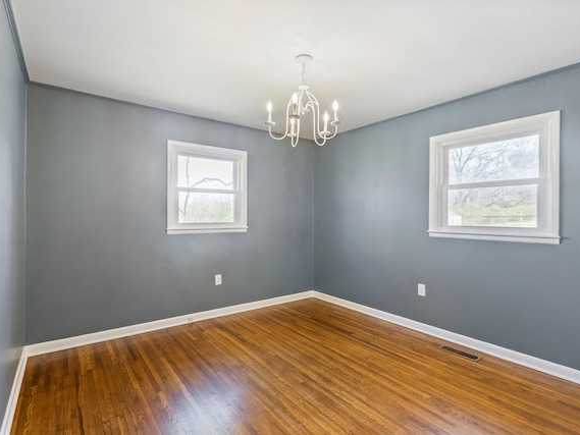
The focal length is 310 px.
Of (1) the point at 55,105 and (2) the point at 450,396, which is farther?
(1) the point at 55,105

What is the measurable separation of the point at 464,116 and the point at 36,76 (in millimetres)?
3866

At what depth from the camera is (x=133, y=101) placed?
3.08 m

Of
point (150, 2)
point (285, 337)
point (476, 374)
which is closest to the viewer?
point (150, 2)

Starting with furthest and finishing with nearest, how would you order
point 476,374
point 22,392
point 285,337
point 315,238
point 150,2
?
1. point 315,238
2. point 285,337
3. point 476,374
4. point 22,392
5. point 150,2

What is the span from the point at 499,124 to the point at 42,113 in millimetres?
4070

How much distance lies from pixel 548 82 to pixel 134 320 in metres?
4.33

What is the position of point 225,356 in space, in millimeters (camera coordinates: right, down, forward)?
(-571, 1228, 2701)

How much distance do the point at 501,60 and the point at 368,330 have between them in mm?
2704

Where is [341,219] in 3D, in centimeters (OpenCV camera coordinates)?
(72, 3, 427)

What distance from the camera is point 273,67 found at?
2414 mm

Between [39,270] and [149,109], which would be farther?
[149,109]

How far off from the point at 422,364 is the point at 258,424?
1519 mm

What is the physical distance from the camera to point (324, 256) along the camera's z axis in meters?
4.53

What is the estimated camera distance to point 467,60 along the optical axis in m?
2.34

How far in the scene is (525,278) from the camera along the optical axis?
2642 millimetres

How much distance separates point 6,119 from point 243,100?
1.88 meters

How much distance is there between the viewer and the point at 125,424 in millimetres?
1797

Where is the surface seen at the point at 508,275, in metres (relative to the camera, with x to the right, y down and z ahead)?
(1.91, 0.51, 2.74)

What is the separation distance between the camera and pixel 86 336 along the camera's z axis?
2861 millimetres

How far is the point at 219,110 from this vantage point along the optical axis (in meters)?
3.37

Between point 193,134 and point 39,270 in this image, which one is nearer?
point 39,270

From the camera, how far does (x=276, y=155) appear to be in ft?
14.2
